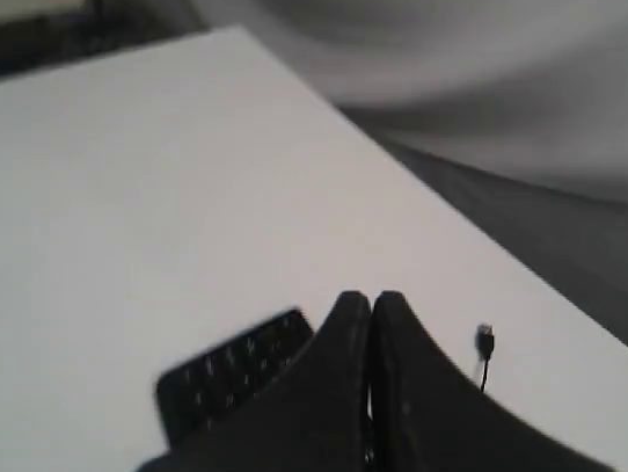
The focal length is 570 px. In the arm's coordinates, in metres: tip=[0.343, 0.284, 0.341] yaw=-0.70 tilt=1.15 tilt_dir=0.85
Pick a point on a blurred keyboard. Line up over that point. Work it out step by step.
Blurred keyboard: pixel (232, 371)
Spot straight below the gripper: below the image
Offset right in the image ≈ -0.088 m
Offset up in the image ≈ 0.190 m
Image right, in the arm's axes = (cos(yaw), sin(yaw)) = (cos(-0.70), sin(-0.70)) = (0.765, -0.644)
Image up, in the arm's axes = (-sin(yaw), cos(yaw)) = (0.644, 0.765)
Move = offset right × image right + offset up × image up = -0.088 × (0.765, -0.644) + 0.190 × (0.644, 0.765) = (0.055, 0.202) m
Target = tip + move = (0.343, 0.284) + (0.055, 0.202) = (0.398, 0.486) m
Length of the move = √(0.055² + 0.202²) = 0.209 m
Already lined up (within 0.02 m)? 0.209 ≥ 0.02, so no
